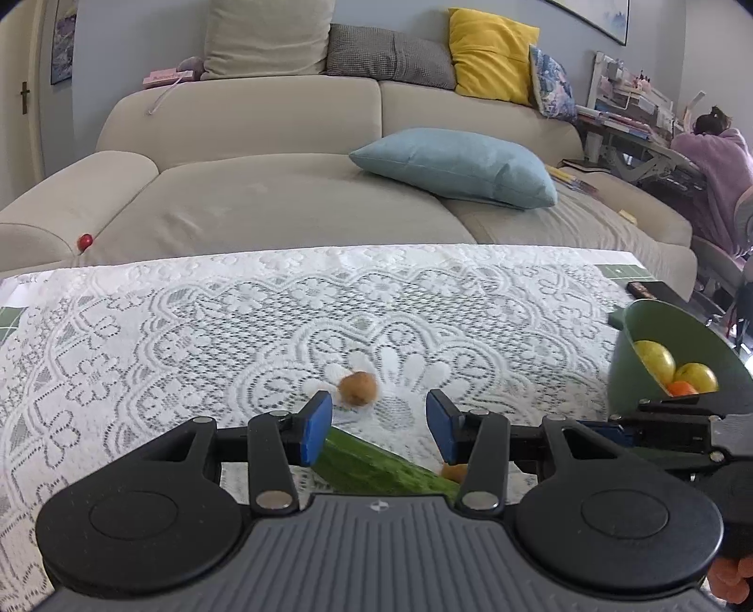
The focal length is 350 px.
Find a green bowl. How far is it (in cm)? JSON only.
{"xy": [647, 319], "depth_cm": 28.6}
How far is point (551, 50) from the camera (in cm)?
115.3
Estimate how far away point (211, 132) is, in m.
0.911
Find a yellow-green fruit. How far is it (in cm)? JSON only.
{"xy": [654, 356], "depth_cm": 25.0}
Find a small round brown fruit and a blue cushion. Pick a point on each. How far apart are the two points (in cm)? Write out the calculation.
Small round brown fruit: at (356, 387), depth ≈ 25.1 cm
Blue cushion: at (453, 164), depth ≈ 66.8 cm
Offset in the image plane ≈ 40.1 cm
Depth offset = 66.8 − 25.1 = 41.7 cm
Straight-line distance = √(offset in the image plane² + depth offset²) = √(40.1² + 41.7²) = 57.9 cm
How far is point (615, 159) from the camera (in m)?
1.303
